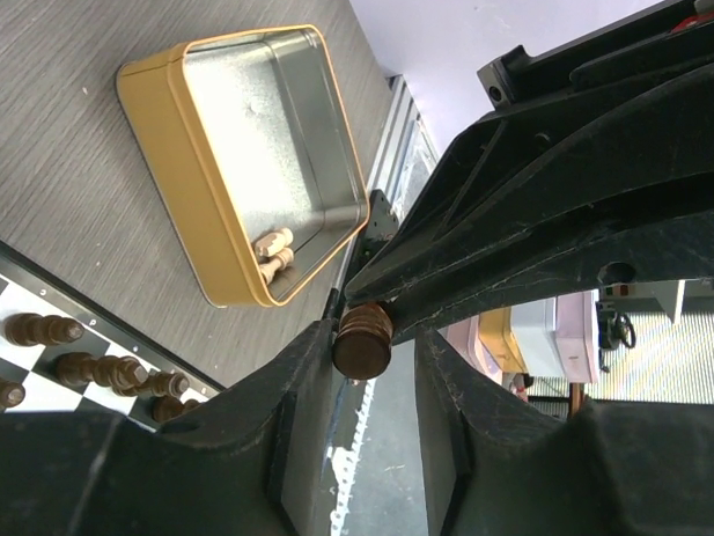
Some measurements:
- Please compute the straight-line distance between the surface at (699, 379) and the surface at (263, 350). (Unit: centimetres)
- The Euclidean distance from the surface at (699, 379) to the surface at (263, 350) measures 413.4 centimetres.
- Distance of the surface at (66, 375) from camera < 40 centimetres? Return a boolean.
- true
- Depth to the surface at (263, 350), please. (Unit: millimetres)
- The range from the camera to the surface at (263, 350) is 432 millimetres.
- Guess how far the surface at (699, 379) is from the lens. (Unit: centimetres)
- The surface at (699, 379) lies at roughly 355.1 centimetres from the camera.
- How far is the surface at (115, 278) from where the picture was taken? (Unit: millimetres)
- Looking through the camera, the surface at (115, 278) is about 314 millimetres away.
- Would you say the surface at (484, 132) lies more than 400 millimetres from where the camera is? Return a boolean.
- false
